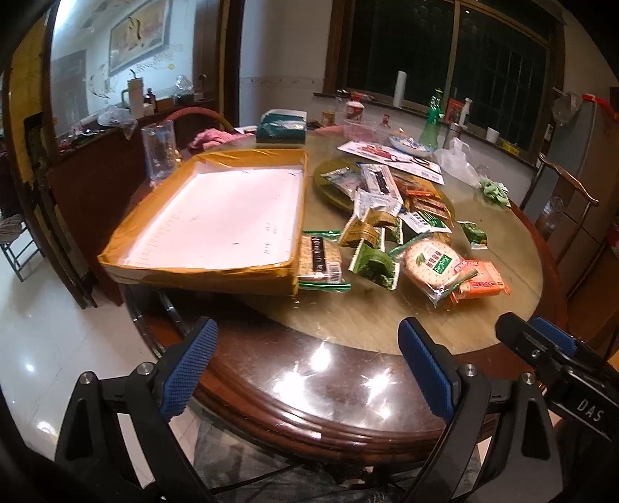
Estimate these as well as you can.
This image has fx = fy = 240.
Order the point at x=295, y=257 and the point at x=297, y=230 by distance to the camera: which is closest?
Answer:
point at x=295, y=257
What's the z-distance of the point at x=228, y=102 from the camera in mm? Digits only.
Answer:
1560
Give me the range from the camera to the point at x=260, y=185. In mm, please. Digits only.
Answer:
382
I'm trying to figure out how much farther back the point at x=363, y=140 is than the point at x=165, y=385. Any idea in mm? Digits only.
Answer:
664
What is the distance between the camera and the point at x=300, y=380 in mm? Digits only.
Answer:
201
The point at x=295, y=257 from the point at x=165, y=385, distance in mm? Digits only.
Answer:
144
